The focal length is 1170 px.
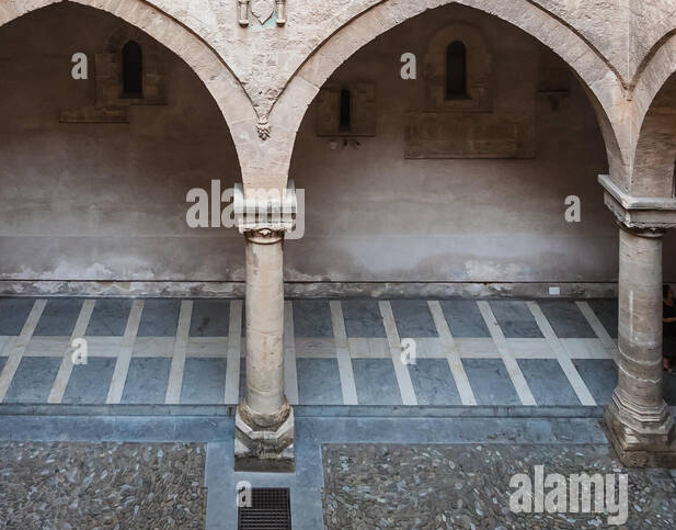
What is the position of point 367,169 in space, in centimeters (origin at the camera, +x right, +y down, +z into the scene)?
(37, -122, 1504)

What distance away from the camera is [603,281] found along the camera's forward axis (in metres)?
15.5

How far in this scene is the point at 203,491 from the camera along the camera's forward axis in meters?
10.8

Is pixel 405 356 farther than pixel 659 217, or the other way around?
pixel 405 356

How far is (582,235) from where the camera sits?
1543 cm

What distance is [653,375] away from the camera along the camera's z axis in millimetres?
11617

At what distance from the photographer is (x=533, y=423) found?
12328mm

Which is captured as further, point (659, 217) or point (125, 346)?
point (125, 346)

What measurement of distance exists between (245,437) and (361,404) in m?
1.61

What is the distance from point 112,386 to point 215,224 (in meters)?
3.23

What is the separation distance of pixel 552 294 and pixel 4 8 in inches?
318

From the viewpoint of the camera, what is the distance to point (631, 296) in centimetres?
1156

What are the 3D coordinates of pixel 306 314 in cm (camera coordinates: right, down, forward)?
(-41, 62, 1481)

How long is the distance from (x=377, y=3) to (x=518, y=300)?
5.79m

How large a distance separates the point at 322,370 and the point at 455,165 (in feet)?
11.6

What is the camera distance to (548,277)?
1547 cm

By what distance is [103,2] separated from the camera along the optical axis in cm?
1069

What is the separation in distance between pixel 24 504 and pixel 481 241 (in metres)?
7.22

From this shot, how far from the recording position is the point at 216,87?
10.9 metres

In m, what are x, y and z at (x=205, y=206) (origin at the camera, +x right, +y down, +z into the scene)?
(-1.72, -0.75, 15.06)

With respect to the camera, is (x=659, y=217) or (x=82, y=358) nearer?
(x=659, y=217)
